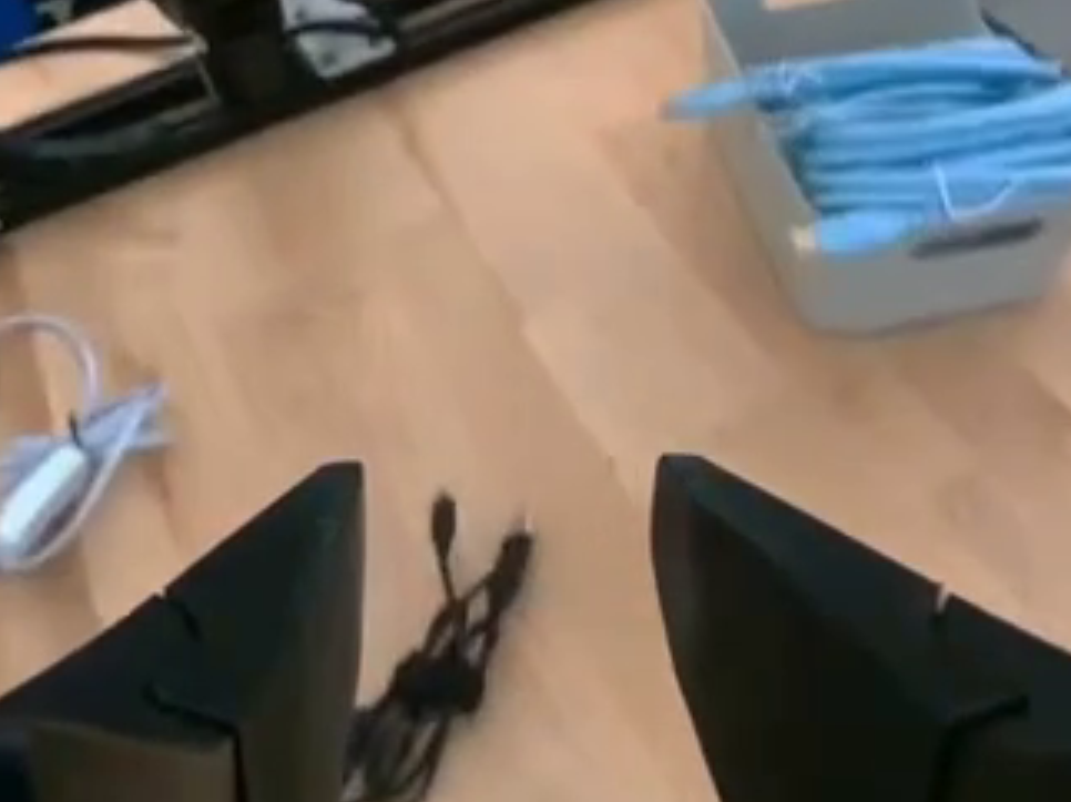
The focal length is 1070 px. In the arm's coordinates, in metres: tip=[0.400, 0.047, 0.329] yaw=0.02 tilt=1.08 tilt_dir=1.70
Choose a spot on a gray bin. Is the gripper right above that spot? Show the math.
Gray bin: pixel (976, 264)
Where the gripper would land: below the picture
Error right in the picture ≈ 0.182 m
Error up in the picture ≈ 0.259 m
Picture right, in the arm's axes = (cos(yaw), sin(yaw)) = (cos(0.02), sin(0.02)) = (1.000, 0.020)
Picture up, in the arm's axes = (-sin(yaw), cos(yaw)) = (-0.020, 1.000)
Move = error right × picture right + error up × picture up = 0.182 × (1.000, 0.020) + 0.259 × (-0.020, 1.000) = (0.177, 0.263) m
New position = tip + move = (0.400, 0.047) + (0.177, 0.263) = (0.577, 0.310) m
Length of the move = √(0.177² + 0.263²) = 0.317 m
Lined up (within 0.02 m)? 0.317 ≥ 0.02, so no
